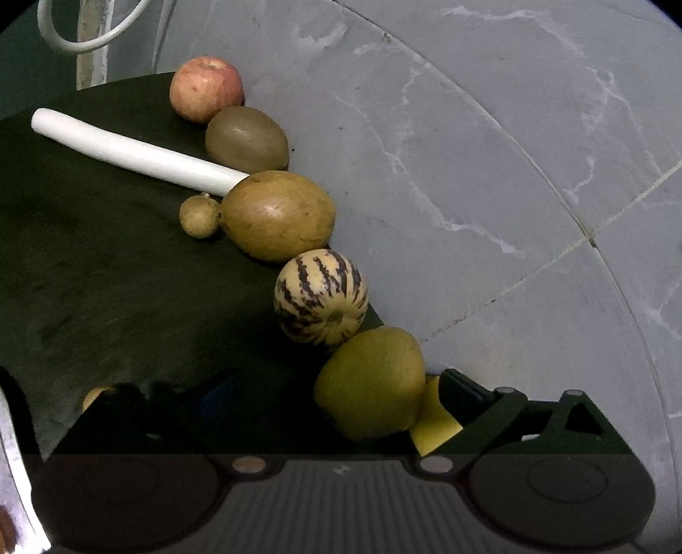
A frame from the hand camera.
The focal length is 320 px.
Who's farther from the camera here, the red apple at <206, 89> or the brown oval fruit at <277, 216>?
The red apple.
Which sits in front relative to the camera, the surface at <117, 506> or the dark table at <103, 276>?
The surface at <117, 506>.
Estimate the distance from the camera to the grey marbled floor at <490, 168>. I need it in centimetres.
13.7 cm.
What's the depth of the kiwi at <247, 140> in this frame? I need it in centimetres.
19.7 cm.
What is the distance between the camera and the white knife handle at <133, 153>? I need it in centimetres.
17.3 cm.
From where this photo was taken, how far away is the striped melon at <320, 302>? I need it in centimetres.
14.9 cm.
Out of the surface at <156, 155> and the surface at <542, 222>, which one is the farther away?
The surface at <156, 155>.
